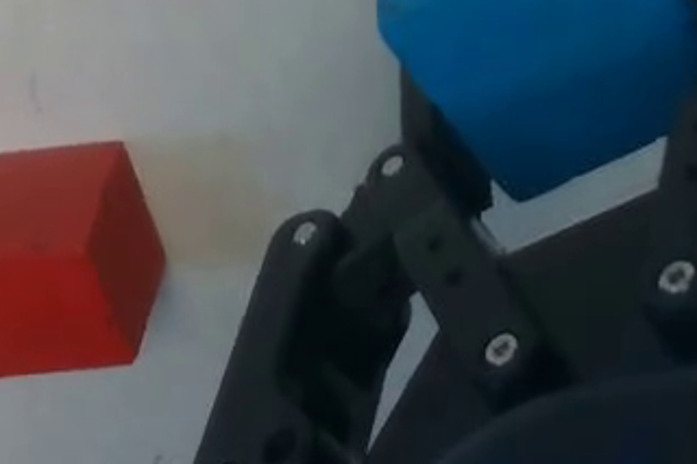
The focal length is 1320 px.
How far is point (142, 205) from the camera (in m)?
0.415
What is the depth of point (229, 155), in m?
0.406
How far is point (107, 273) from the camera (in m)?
0.380
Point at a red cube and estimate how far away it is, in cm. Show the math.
Pixel: (44, 258)
Edges: (29, 152), (53, 370)
Span in the image = √((53 − 29)² + (370 − 152)²) = 219 px
Actual span ≈ 6.6 cm
Depth = focal length × actual span / span in the image = 1320 × 6.6 / 219 = 39.8 cm
